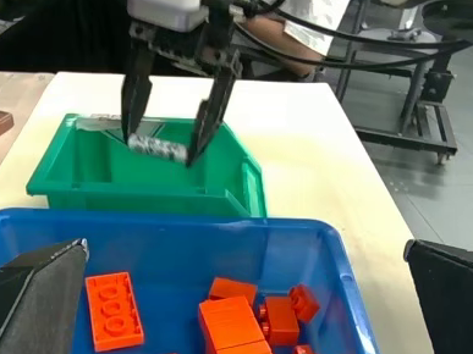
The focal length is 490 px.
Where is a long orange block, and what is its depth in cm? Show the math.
Pixel: (115, 319)
Opposite edges: (90, 314), (136, 308)
Apparent span = sqrt((136 - 90)**2 + (314 - 308)**2) = 46 px
True span ~ 2.9 cm
Depth = focal length * true span / apparent span = 490 * 2.9 / 46 = 30.9 cm
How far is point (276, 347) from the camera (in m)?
0.303
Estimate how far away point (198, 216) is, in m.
0.320
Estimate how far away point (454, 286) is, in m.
0.083
